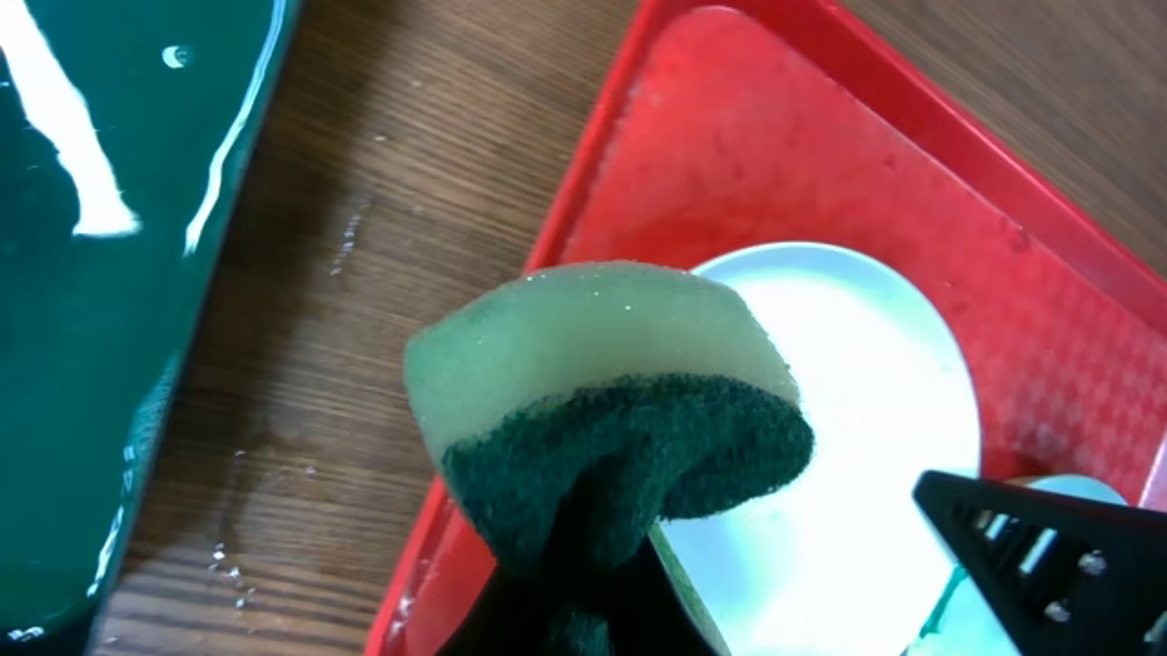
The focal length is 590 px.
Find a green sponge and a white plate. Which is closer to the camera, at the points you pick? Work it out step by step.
Green sponge: pixel (602, 385), depth ≈ 6.6 cm
White plate: pixel (821, 565), depth ≈ 25.3 cm
Compare the depths: 6.6 < 25.3
Answer: green sponge
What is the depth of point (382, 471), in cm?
18.7
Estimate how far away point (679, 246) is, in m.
0.214
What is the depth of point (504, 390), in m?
0.067
